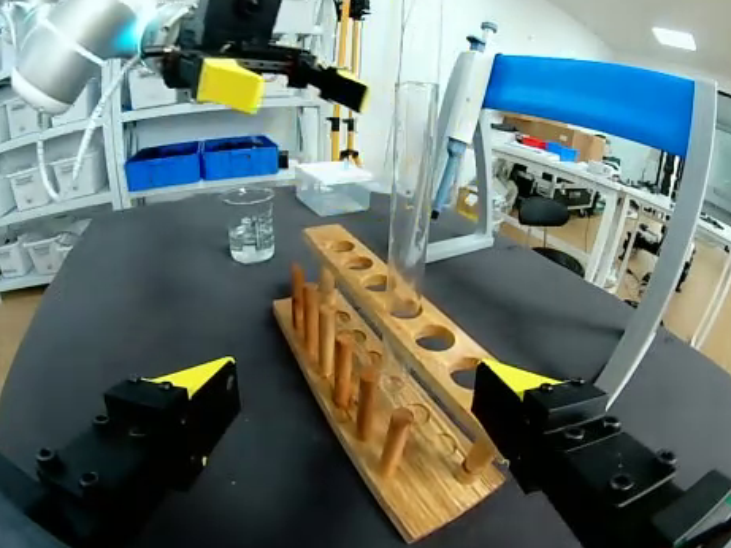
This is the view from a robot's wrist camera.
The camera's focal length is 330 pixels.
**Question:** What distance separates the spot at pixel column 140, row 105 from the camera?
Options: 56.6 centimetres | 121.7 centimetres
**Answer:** 121.7 centimetres

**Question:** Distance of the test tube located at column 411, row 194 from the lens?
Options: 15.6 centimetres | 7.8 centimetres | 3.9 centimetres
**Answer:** 15.6 centimetres

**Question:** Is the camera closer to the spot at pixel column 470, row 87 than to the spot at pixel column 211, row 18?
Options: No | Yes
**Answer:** No

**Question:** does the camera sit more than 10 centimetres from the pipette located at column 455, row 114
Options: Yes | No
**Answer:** Yes

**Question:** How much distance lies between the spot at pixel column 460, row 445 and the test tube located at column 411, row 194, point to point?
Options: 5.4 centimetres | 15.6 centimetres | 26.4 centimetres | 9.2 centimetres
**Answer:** 15.6 centimetres

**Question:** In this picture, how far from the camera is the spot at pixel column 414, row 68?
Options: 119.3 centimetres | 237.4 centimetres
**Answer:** 237.4 centimetres

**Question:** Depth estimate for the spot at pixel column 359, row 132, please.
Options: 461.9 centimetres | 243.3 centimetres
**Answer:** 243.3 centimetres

